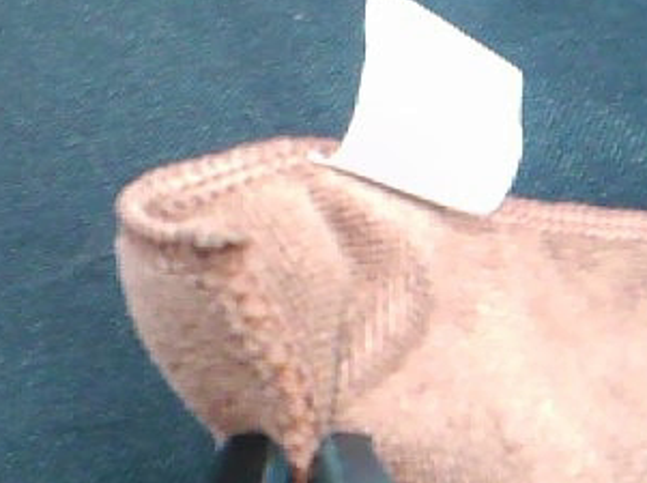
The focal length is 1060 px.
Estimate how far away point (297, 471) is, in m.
0.108
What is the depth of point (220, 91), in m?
0.291
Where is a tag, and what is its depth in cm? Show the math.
Pixel: (426, 106)
Edge pixels: (360, 80), (521, 126)
Apparent span = sqrt((521 - 360)^2 + (126 - 80)^2) = 167 px
Actual span ≈ 4.5 cm
Distance = focal length * actual span / apparent span = 1060 * 4.5 / 167 = 28.6 cm
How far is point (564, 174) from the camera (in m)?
0.268
